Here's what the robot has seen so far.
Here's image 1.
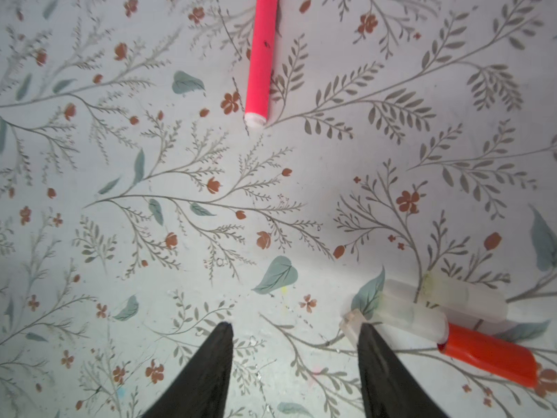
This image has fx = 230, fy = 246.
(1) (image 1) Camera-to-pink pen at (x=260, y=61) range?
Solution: 15.9 centimeters.
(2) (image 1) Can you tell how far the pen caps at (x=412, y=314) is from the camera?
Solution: About 12.6 centimeters from the camera.
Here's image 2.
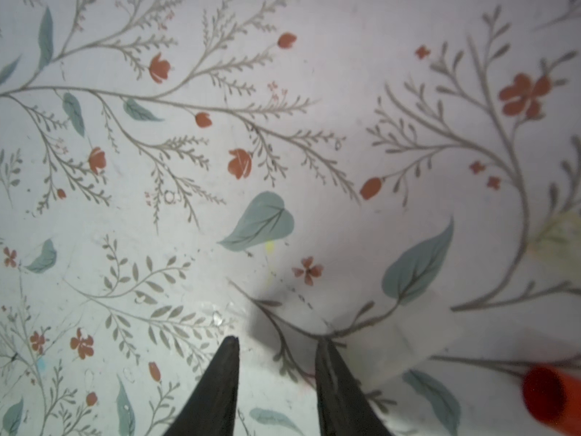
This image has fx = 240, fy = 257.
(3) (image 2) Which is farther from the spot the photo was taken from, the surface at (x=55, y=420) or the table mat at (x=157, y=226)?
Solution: The surface at (x=55, y=420) is the farther one.
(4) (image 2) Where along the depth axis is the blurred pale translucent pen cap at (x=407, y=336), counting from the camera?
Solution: Looks like 9.2 centimeters.
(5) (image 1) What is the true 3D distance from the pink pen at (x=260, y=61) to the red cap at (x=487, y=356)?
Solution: Approximately 20.6 centimeters.
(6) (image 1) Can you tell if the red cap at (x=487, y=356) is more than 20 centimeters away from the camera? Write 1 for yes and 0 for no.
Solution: 0
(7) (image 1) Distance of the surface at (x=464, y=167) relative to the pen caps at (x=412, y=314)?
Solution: It's about 8.5 centimeters.
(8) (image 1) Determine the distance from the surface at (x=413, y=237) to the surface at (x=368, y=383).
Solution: Around 8.4 centimeters, point to point.
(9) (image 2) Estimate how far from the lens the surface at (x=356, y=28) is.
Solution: Looks like 8.6 centimeters.
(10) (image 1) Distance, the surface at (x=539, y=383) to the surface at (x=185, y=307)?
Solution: I get 21.7 centimeters.
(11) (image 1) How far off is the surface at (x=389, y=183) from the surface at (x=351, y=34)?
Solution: Roughly 9.9 centimeters.
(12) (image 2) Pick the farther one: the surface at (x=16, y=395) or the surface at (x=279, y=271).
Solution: My answer is the surface at (x=16, y=395).
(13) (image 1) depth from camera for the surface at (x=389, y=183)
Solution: The depth is 14.1 centimeters.
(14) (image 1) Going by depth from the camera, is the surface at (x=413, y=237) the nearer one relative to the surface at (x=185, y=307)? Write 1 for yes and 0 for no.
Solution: 1
